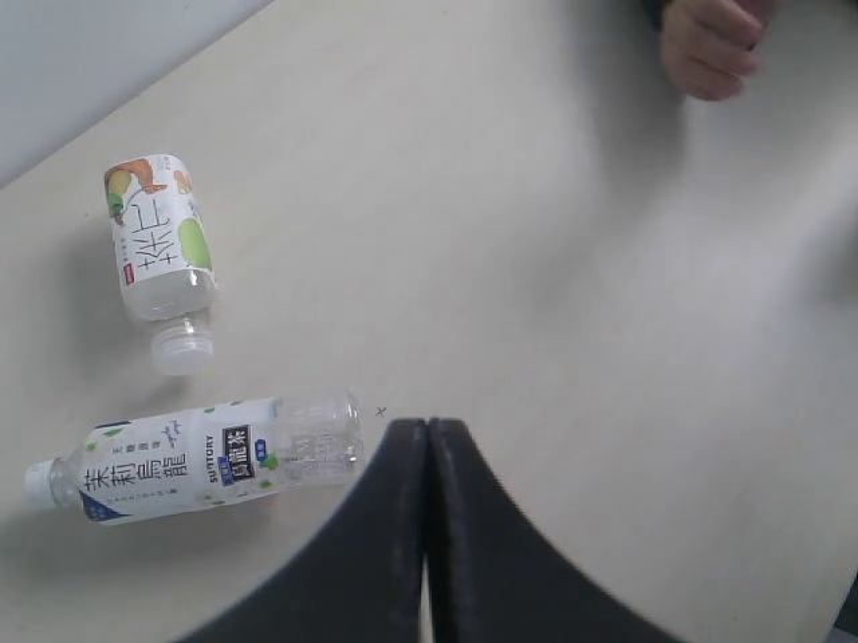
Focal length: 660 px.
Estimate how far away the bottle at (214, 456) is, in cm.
40.3
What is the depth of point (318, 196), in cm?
57.6
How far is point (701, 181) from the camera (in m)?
0.591
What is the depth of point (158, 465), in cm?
40.1
